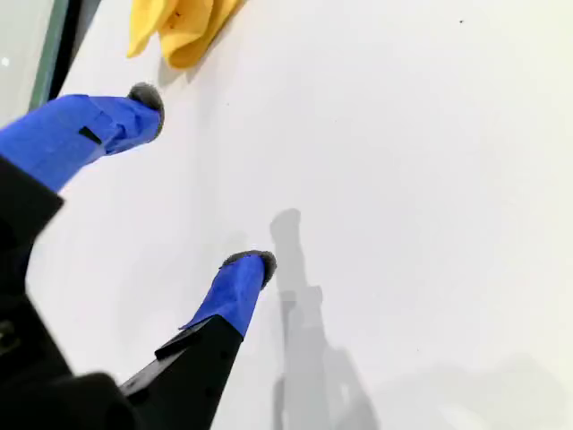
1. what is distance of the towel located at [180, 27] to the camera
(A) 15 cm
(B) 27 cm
(B)
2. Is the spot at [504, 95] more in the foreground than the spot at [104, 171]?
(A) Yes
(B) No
(A)
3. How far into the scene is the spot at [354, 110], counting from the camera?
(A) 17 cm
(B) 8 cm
(A)
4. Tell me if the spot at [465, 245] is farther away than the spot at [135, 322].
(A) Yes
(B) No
(B)
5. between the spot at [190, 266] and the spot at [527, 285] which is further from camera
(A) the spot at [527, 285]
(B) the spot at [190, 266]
(B)
